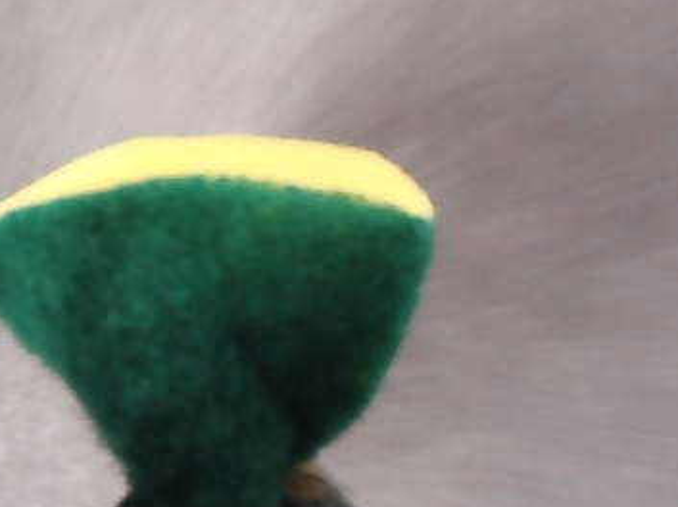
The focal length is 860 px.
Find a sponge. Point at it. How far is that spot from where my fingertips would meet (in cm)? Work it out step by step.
Where the fingertips would meet: at (229, 448), depth ≈ 13.4 cm
Sponge: at (217, 289), depth ≈ 9.7 cm
Forward = object depth − fingertip depth = 9.7 − 13.4 = -3.7 cm
Right of the fingertips ≈ -0.1 cm
Down from the fingertips ≈ -2.5 cm
Distance = √(forward² + right² + down²) = √((-3.7)² + (-0.1)² + (-2.5)²) = 4.5 cm
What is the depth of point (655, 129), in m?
0.239
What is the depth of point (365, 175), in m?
0.104
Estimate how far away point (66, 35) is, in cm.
24.1
